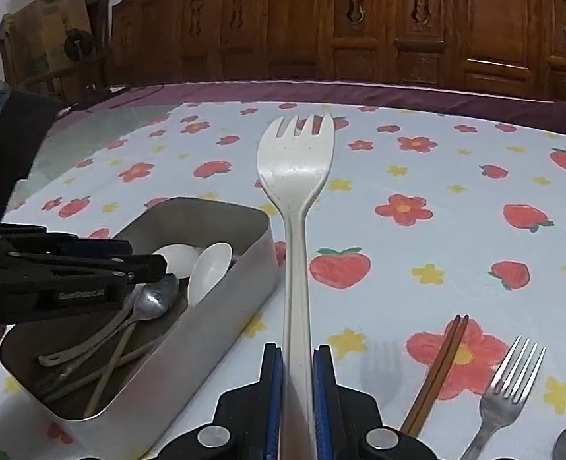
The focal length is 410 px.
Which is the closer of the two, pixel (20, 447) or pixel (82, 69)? pixel (20, 447)
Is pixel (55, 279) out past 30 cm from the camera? No
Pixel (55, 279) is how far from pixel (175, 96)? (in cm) 140.7
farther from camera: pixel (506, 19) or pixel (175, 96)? pixel (175, 96)
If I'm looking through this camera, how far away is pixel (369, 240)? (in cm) 35.5
